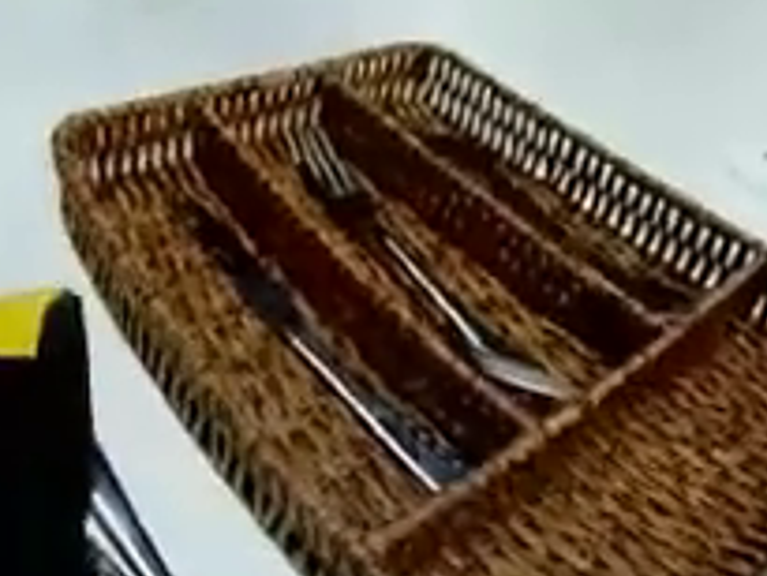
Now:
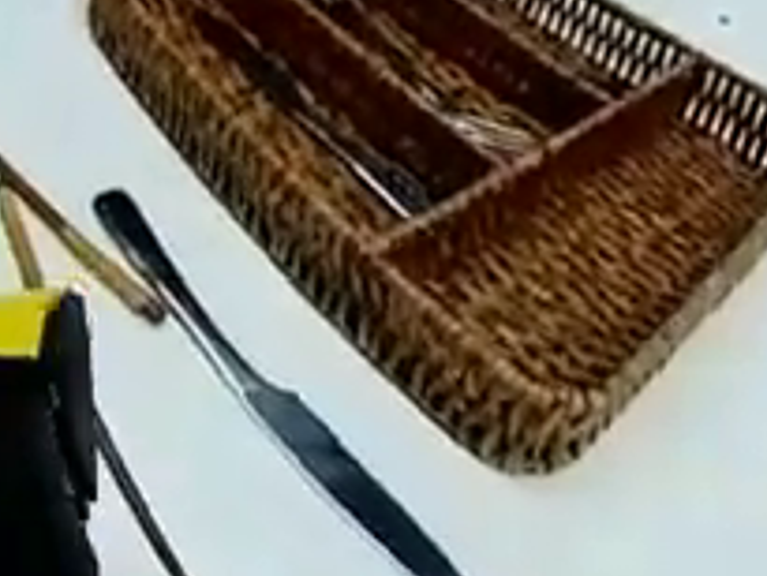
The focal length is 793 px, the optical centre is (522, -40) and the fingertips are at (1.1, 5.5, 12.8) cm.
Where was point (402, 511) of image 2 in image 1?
out of view
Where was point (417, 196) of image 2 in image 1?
[433, 444]
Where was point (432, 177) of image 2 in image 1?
[451, 425]
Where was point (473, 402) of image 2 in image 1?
out of view
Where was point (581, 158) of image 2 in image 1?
[628, 391]
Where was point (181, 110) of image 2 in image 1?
[152, 340]
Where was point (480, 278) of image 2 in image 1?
[505, 546]
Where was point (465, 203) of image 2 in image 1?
[484, 480]
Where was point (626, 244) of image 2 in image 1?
[682, 490]
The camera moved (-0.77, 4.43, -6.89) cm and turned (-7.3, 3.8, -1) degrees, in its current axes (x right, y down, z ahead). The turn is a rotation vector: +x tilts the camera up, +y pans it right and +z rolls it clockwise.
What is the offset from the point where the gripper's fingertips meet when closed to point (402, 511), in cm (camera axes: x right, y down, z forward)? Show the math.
In image 1: out of view, so can't triangulate
Depth ~ 22.0 cm
Right of the camera ~ -4.1 cm
Down from the camera ~ 18.8 cm
Offset = (right, down, depth) - fingertips = (-4.1, 18.8, 22.0) - (1.1, 5.5, 12.8) = (-5.2, 13.3, 9.2) cm
Between the fingers? no
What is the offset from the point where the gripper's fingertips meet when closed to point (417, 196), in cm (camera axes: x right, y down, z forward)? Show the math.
In image 1: (433, 444)
Lens distortion: too large to triangulate
Depth ~ 35.6 cm
Right of the camera ~ -4.9 cm
Down from the camera ~ 11.0 cm
Offset = (right, down, depth) - fingertips = (-4.9, 11.0, 35.6) - (1.1, 5.5, 12.8) = (-6.0, 5.5, 22.8) cm
Between the fingers? no
